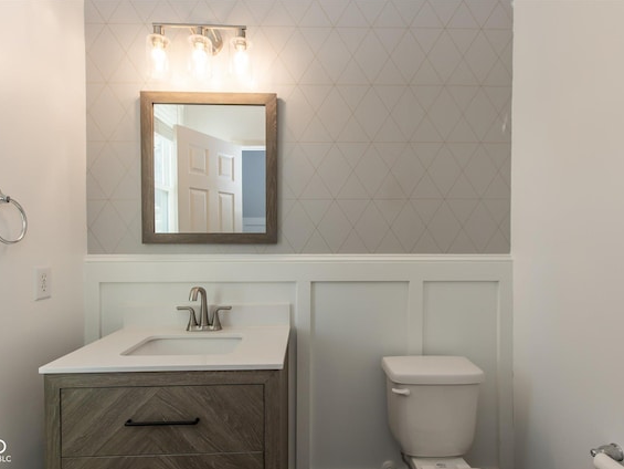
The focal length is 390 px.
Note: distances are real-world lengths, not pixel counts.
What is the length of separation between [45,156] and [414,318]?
1.58 metres

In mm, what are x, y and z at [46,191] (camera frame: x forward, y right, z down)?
(1414, -969, -155)

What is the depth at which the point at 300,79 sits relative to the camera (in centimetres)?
167

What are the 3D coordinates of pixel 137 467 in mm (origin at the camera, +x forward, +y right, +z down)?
(1114, -504, 671)

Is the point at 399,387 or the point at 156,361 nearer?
the point at 156,361

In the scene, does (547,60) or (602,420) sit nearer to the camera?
(602,420)

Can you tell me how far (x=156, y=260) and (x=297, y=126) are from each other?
836mm

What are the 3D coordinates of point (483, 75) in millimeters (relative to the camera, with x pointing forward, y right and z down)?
(1689, 749, -693)

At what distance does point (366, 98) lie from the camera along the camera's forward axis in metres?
1.68

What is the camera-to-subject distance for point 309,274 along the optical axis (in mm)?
1669

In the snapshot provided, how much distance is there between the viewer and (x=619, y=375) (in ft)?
3.76

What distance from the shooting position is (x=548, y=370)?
148 cm

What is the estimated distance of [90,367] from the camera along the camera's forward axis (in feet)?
3.66

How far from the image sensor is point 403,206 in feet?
5.56

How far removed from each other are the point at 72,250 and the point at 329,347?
3.73 feet

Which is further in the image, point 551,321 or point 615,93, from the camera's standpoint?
point 551,321

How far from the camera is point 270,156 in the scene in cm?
165

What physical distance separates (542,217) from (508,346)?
595 millimetres

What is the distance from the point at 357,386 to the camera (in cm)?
168

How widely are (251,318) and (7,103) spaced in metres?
1.13

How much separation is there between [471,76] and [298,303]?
1.24 metres
